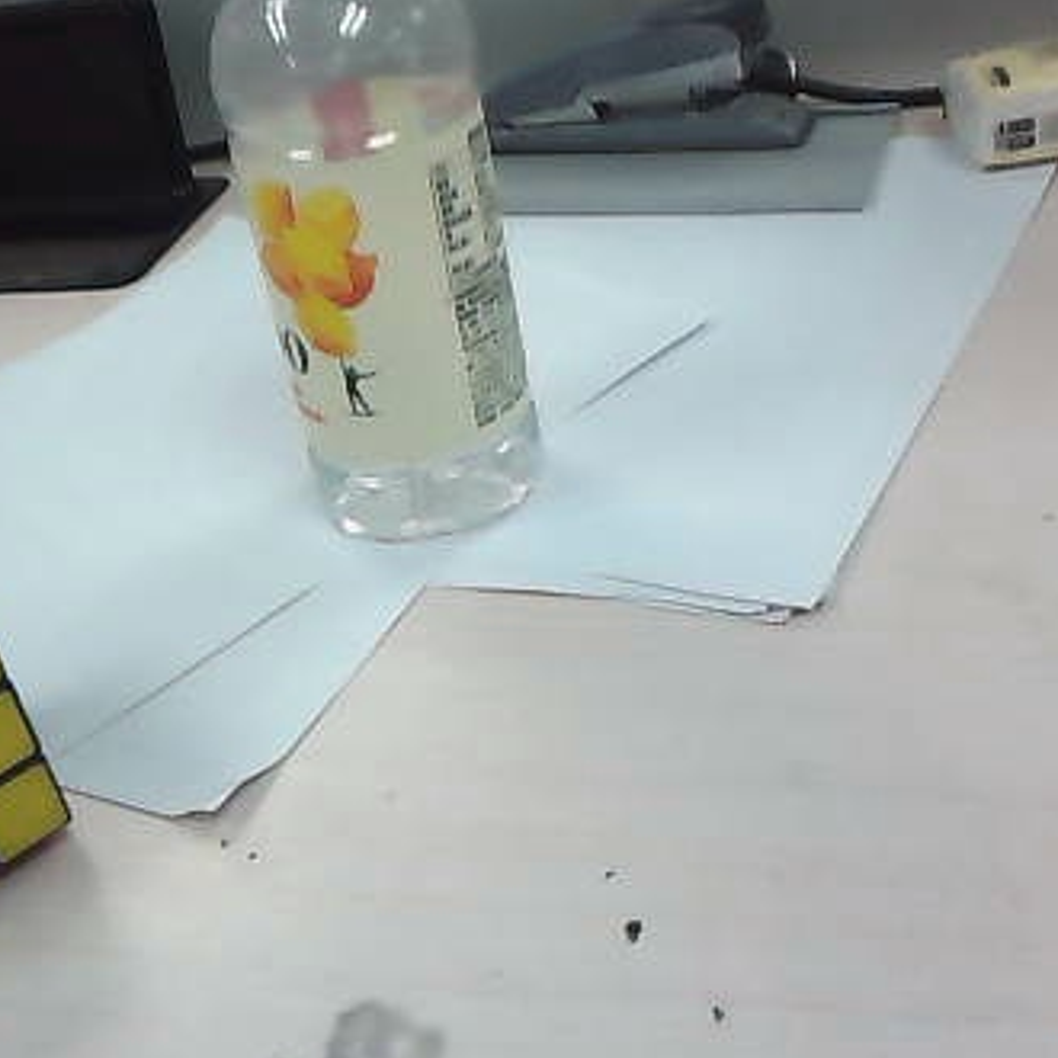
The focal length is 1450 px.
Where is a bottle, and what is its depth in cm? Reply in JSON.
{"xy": [344, 49], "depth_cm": 32.5}
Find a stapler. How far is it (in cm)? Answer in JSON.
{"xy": [665, 81], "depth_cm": 58.5}
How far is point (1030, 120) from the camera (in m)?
0.52
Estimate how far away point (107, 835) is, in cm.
32.0
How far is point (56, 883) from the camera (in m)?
0.31
